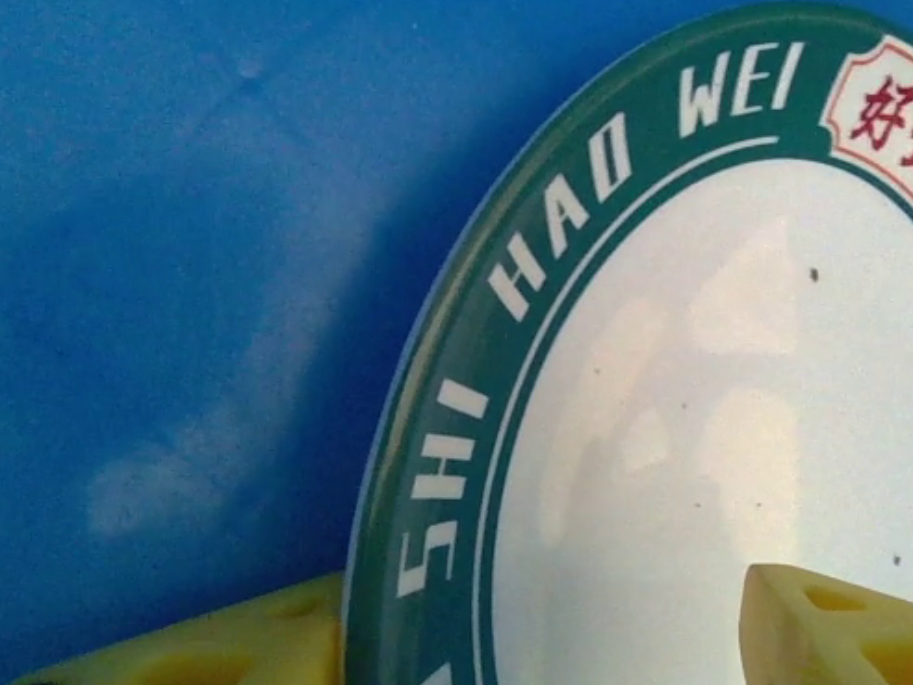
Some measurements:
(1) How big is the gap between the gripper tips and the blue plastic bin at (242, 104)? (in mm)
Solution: roughly 72 mm
